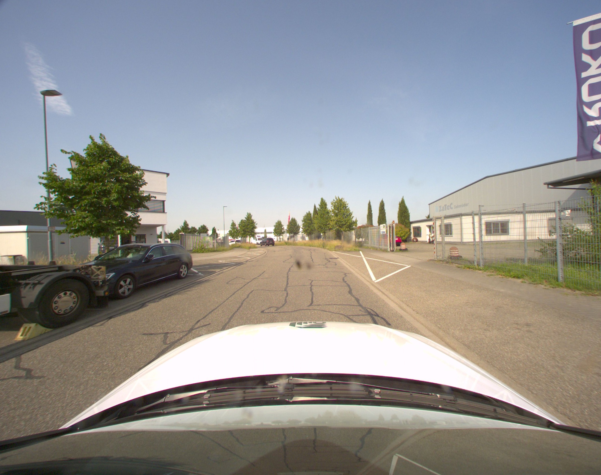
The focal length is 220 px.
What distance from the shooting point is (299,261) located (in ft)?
44.2

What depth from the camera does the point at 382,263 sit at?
36.0ft

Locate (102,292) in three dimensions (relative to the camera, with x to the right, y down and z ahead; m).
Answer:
(-4.71, 1.30, 5.23)

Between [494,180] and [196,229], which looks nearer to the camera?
[494,180]

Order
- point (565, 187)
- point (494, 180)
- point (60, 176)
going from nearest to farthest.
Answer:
point (60, 176)
point (565, 187)
point (494, 180)

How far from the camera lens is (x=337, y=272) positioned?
9.39 meters

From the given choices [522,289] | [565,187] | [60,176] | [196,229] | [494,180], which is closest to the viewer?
[522,289]

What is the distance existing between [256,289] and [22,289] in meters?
4.55

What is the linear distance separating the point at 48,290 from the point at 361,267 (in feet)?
31.9

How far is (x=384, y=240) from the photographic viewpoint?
18851 mm

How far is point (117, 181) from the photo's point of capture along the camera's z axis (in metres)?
9.11

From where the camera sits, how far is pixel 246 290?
6724 mm

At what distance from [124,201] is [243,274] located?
220 inches

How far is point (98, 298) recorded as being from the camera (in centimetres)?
506

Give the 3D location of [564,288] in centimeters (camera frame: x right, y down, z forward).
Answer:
(602, 119, 520)

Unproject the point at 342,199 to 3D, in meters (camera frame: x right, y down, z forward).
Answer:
(3.89, -3.74, 23.07)

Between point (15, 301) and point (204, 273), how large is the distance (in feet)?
22.3

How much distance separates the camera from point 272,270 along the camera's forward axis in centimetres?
1056

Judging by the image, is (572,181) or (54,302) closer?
(54,302)

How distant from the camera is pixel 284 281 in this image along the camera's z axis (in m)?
7.65

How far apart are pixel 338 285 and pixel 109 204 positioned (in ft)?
29.4

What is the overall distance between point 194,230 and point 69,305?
64.1 m
